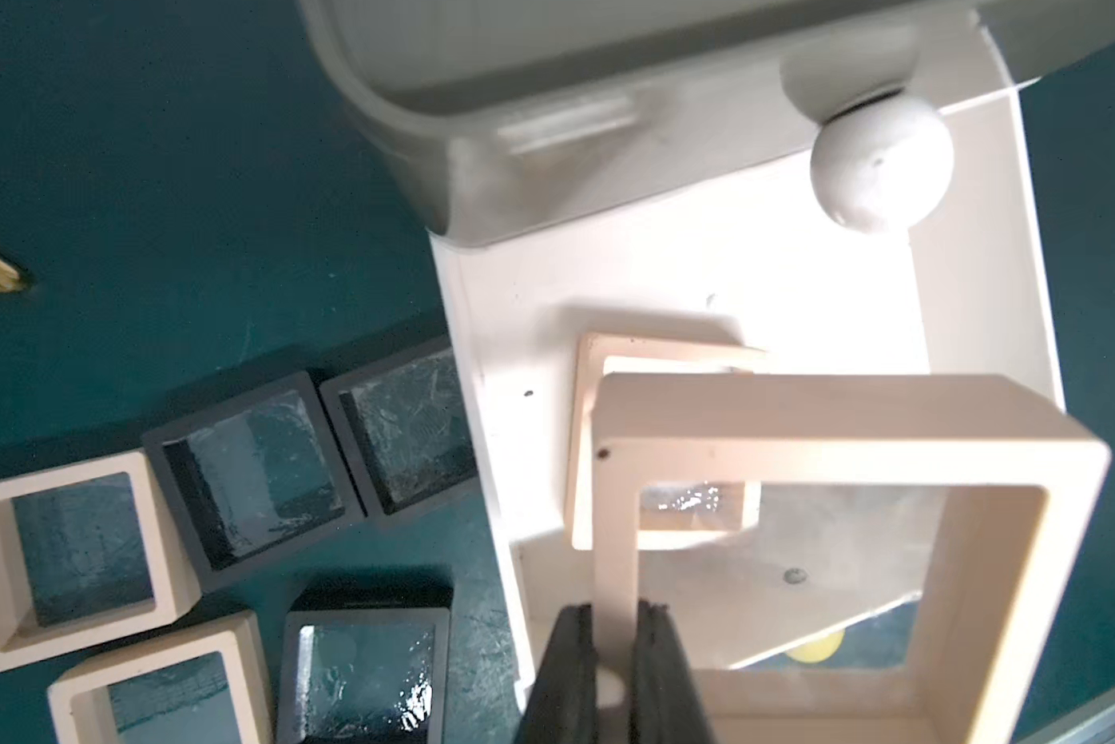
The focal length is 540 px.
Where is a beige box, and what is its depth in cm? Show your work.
Position in the image: (10, 637)
Endpoints: (46, 470), (94, 645)
Apparent span = √((94 − 46)² + (645 − 470)²) = 181 px
True span ≈ 7.0 cm
Depth = focal length × true span ÷ apparent span = 540 × 7.0 ÷ 181 = 20.9 cm
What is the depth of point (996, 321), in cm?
19.3
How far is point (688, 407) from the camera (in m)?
0.08
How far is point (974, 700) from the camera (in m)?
0.09
